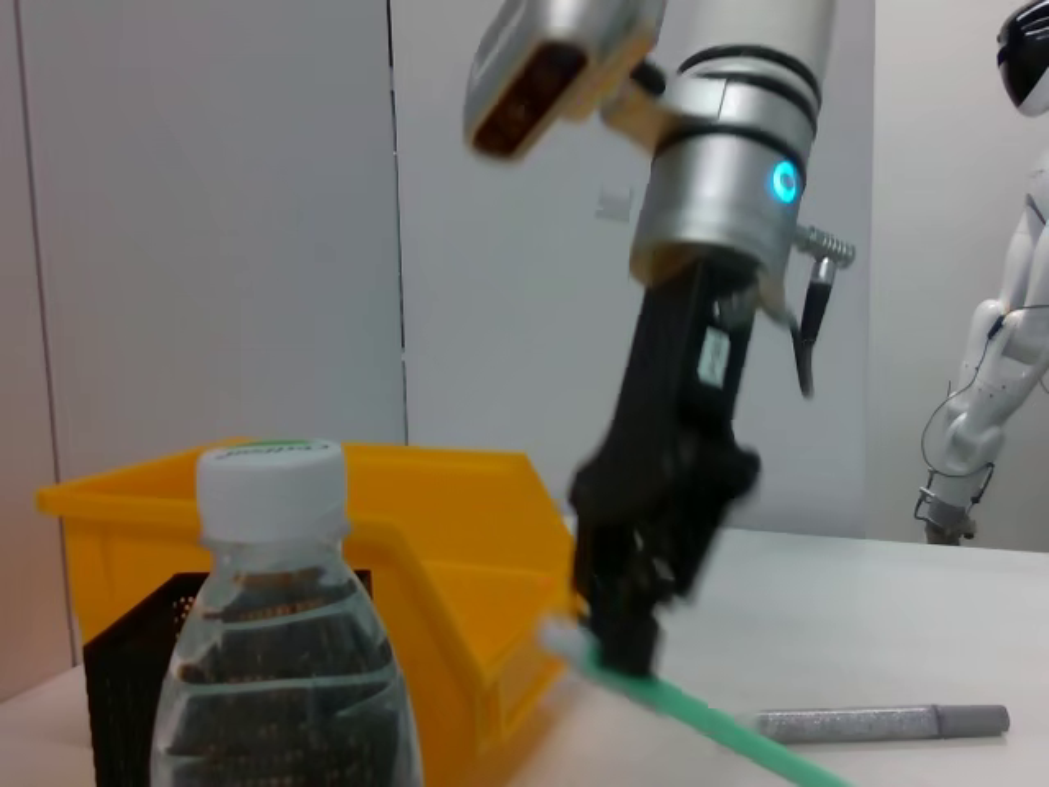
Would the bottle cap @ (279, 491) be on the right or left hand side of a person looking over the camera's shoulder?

Left.

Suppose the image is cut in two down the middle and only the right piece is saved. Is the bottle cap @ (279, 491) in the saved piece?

No.

